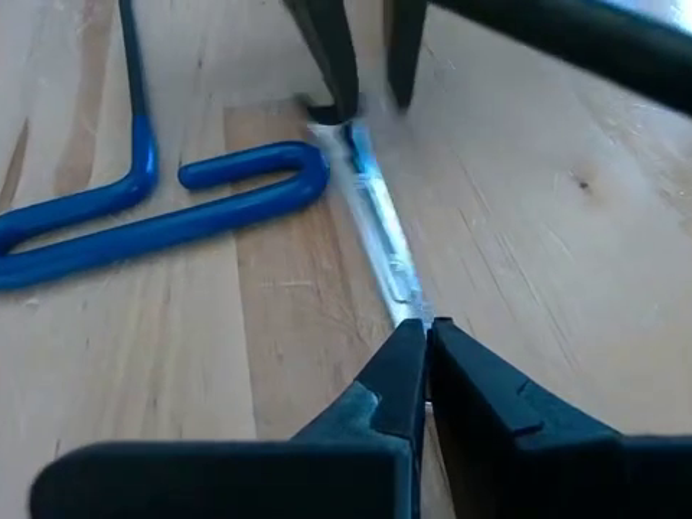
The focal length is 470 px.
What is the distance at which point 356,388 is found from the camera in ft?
0.236

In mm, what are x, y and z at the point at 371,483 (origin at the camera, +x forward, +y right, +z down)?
(35, 2, 17)

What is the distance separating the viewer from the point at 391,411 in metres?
0.064

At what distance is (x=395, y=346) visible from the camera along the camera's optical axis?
3.50 inches

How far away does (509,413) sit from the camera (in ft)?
0.203

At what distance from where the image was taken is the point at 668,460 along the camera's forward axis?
0.033 metres

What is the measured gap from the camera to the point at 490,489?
0.208 ft

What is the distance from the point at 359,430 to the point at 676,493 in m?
0.036

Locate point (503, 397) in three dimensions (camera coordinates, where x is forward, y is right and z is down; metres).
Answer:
(0.067, 0.023, 0.020)

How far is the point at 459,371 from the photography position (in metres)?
0.078

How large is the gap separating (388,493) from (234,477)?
0.012 meters

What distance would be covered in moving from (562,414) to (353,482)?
3.9 cm

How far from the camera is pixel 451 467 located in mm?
86

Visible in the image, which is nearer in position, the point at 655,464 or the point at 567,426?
the point at 655,464

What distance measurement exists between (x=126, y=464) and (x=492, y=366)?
0.059m
